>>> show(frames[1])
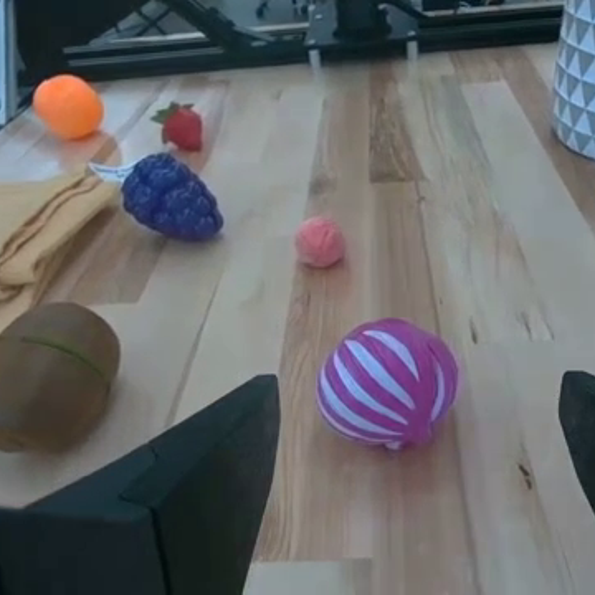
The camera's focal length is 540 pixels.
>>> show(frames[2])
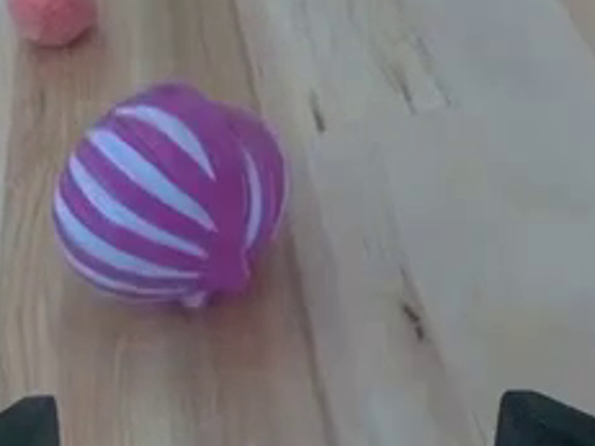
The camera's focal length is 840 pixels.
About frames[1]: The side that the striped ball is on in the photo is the right.
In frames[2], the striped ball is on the left.
